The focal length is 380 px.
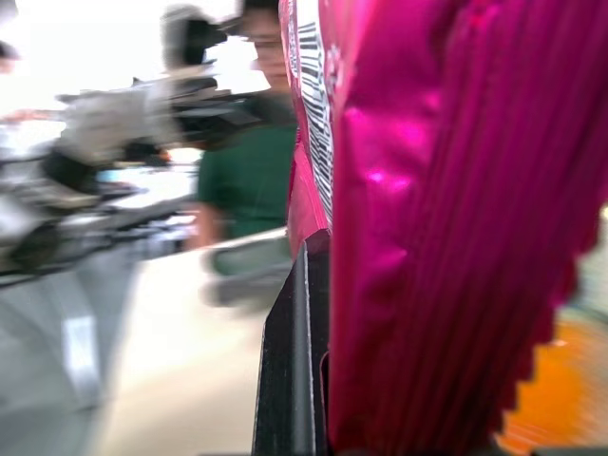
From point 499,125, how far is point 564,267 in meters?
0.02

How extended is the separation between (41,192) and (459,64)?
0.35m

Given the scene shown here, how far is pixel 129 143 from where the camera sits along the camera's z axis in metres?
0.31

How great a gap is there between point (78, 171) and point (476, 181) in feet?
1.12

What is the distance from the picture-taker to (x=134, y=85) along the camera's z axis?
0.30 m

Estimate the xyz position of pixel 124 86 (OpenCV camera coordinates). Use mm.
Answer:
(-141, -114, 302)

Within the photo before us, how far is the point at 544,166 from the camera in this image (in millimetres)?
47

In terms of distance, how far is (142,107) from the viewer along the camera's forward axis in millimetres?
303

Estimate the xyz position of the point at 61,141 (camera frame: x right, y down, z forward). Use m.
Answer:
(-0.193, -0.070, 0.302)

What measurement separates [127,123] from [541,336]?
12.68 inches

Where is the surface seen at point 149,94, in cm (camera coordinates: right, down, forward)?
(-12.0, -10.7, 30.2)

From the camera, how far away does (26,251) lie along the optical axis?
0.33m

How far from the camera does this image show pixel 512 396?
5.8 centimetres

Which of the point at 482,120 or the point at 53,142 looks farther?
the point at 53,142

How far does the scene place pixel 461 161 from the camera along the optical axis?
0.05 metres

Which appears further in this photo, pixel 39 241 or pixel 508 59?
pixel 39 241

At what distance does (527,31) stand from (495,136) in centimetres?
1.2

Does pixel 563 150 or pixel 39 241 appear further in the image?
pixel 39 241

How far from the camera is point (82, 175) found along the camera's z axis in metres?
0.32

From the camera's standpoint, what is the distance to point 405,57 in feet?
0.15

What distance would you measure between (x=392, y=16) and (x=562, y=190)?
0.101ft
